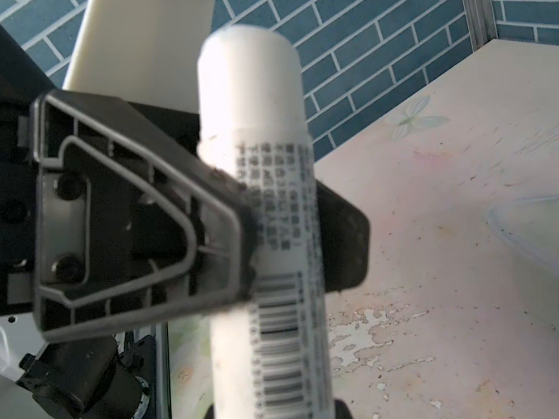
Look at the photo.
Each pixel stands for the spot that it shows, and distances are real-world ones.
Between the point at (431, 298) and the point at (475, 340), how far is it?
about 5.6 cm

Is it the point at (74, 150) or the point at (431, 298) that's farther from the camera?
the point at (431, 298)

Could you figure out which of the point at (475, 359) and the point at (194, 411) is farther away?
the point at (194, 411)

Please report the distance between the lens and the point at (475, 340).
about 33.7 cm

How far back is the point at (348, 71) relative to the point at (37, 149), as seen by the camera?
about 59.2 cm

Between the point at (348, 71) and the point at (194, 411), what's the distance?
about 56.5 cm

